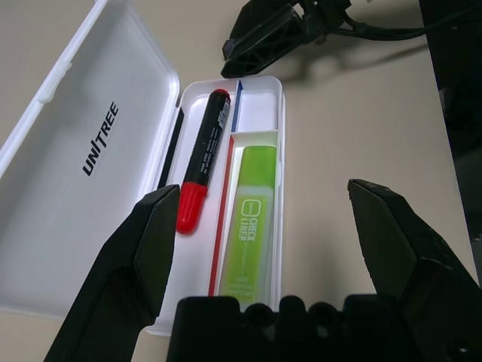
Which is the more distant of the lime-green highlighter at column 246, row 265 and the red marker at column 205, row 151?
The red marker.
open gripper how much for the red marker at column 205, row 151 in cm?
About 1.7 cm.
